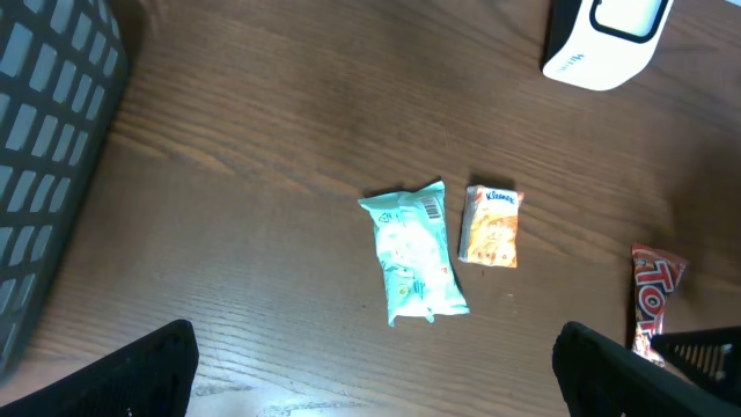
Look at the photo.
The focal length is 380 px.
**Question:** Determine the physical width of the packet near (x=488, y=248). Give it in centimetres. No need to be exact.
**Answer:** 5cm

